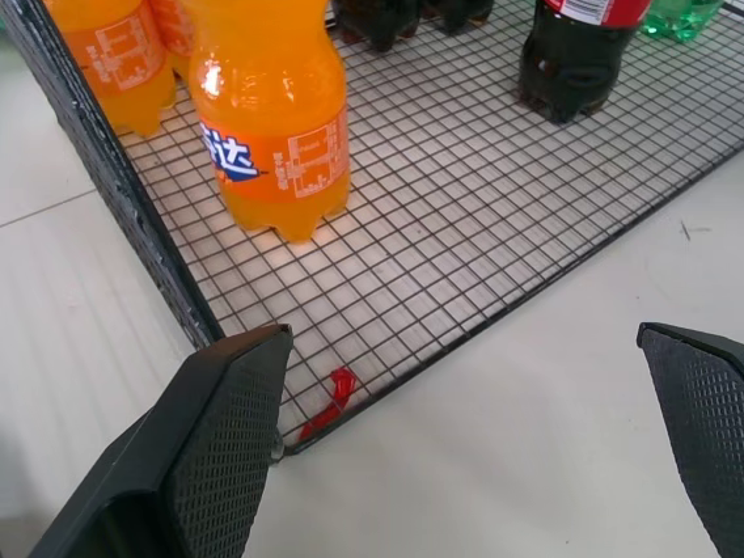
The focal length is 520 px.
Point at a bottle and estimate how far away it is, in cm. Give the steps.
Location: (266, 70)
Edges: (196, 111), (345, 96)
Span in the image = sqrt((345 - 196)^2 + (111 - 96)^2) = 150 px
True span: about 5.8 cm
Distance from the camera = focal length * true span / span in the image = 520 * 5.8 / 150 = 20.1 cm
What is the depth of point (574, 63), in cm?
28.7
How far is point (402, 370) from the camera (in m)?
0.217
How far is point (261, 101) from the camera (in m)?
0.190
